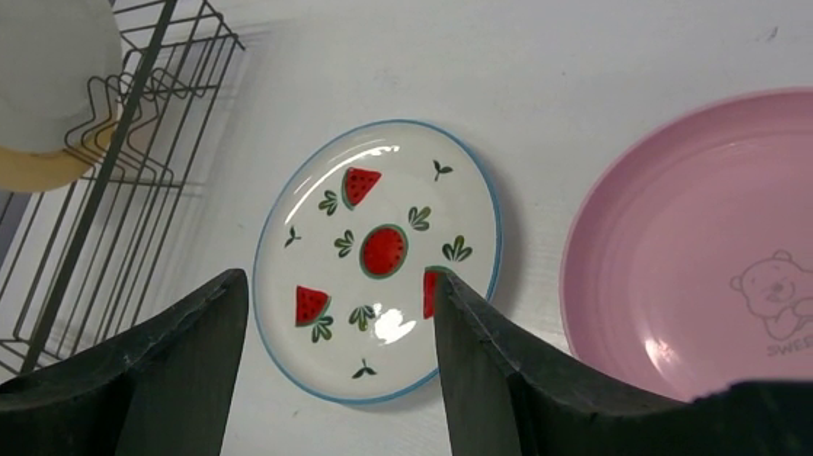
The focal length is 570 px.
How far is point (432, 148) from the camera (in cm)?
41.0
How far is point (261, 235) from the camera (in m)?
0.48
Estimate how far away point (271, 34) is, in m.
0.59
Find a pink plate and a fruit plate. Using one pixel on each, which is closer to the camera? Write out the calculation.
Pink plate: pixel (688, 266), depth ≈ 30.0 cm
Fruit plate: pixel (394, 206), depth ≈ 41.6 cm
Compare the depths: 30.0 < 41.6
Closer to the camera: pink plate
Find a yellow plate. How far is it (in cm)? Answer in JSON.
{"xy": [19, 172], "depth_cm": 56.9}
